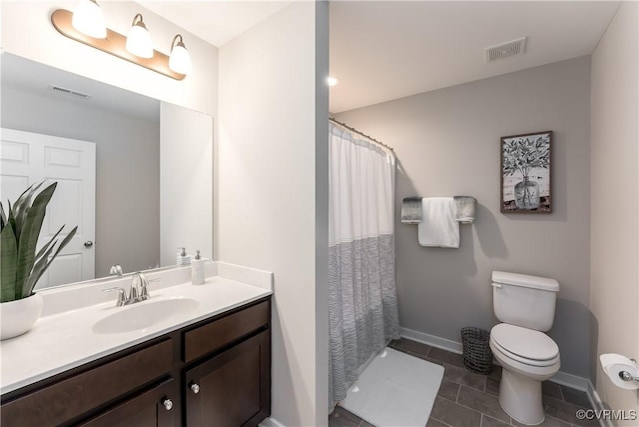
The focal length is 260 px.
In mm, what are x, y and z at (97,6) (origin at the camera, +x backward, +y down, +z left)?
(-1177, -934, 1004)

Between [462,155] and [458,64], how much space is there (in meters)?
0.73

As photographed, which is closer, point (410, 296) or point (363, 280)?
point (363, 280)

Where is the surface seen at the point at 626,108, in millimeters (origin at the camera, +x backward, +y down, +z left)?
(-1350, -543, -1591)

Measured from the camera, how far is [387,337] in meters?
2.51

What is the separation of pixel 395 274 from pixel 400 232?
439 millimetres

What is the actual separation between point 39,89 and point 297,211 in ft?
4.09

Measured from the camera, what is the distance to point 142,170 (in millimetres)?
1460

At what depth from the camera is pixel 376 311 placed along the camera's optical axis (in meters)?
2.27

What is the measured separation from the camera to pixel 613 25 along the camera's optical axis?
151 cm

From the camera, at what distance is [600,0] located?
139cm

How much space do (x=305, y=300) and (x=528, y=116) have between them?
2.23 metres

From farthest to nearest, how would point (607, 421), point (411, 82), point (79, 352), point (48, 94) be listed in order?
point (411, 82)
point (607, 421)
point (48, 94)
point (79, 352)

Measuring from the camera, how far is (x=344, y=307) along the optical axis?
6.07 feet

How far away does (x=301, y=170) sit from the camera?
1372 millimetres

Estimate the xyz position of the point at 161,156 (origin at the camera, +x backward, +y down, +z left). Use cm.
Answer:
(-154, -34, 94)

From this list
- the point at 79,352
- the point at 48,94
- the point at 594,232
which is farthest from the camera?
the point at 594,232

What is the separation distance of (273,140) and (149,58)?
793 mm

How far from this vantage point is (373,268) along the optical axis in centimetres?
224

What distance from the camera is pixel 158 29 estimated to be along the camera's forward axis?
1.50m

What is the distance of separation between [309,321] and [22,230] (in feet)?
4.01

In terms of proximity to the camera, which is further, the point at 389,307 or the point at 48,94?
the point at 389,307

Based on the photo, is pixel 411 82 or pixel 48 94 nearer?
pixel 48 94
